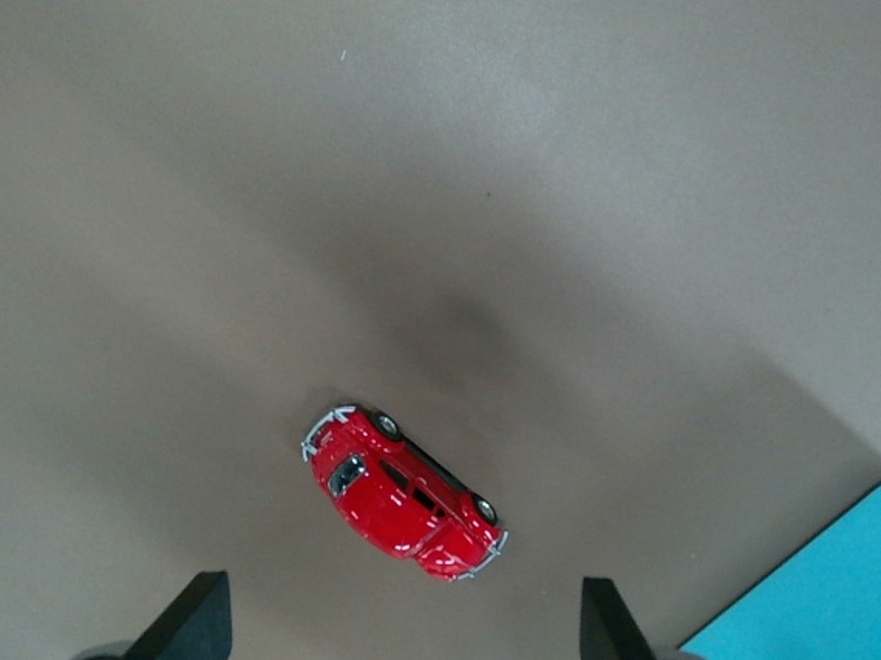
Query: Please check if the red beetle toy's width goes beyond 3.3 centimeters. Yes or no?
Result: Yes.
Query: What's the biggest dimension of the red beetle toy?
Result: 11.2 centimeters end to end.
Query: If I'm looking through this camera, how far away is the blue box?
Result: About 27.5 centimeters.
